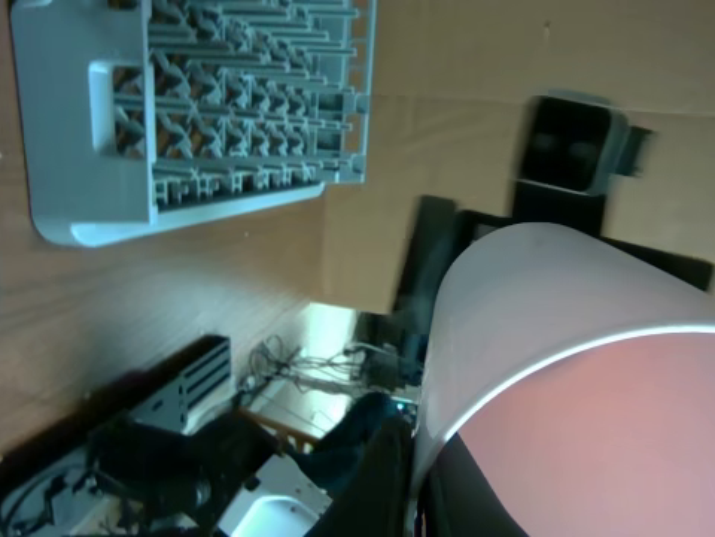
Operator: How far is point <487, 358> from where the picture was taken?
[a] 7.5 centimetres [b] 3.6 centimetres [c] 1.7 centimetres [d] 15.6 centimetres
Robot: a
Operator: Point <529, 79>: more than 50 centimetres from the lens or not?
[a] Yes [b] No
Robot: a
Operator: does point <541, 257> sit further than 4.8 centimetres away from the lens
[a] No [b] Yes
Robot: b
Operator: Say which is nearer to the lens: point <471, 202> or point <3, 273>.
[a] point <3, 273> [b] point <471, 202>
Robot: a
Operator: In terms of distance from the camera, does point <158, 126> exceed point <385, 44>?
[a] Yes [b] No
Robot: b
